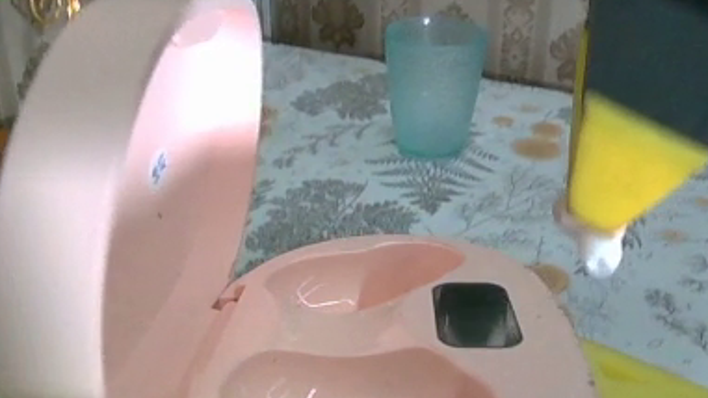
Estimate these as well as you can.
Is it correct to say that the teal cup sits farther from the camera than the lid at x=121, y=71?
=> Yes
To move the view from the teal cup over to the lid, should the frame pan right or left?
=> Left
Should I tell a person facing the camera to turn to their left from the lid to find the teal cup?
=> Yes
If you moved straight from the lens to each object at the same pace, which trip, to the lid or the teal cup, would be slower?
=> The teal cup
